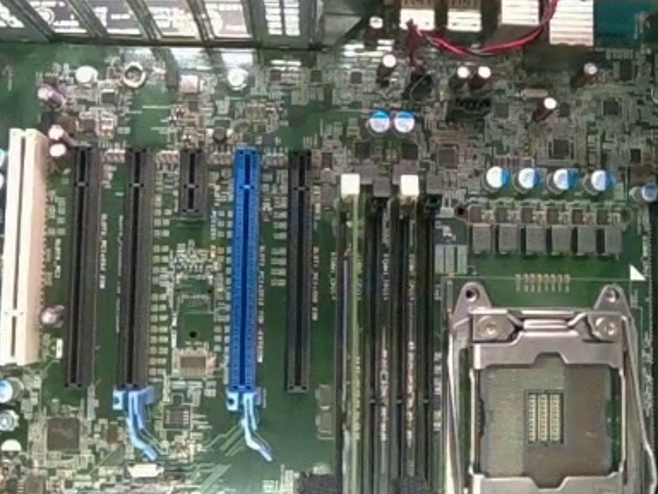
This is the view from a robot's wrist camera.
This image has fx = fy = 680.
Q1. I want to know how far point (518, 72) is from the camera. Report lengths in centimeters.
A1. 27.2 cm

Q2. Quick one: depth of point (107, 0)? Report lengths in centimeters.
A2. 23.0 cm

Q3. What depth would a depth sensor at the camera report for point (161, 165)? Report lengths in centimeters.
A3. 26.3 cm

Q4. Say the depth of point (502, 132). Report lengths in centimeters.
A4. 27.0 cm

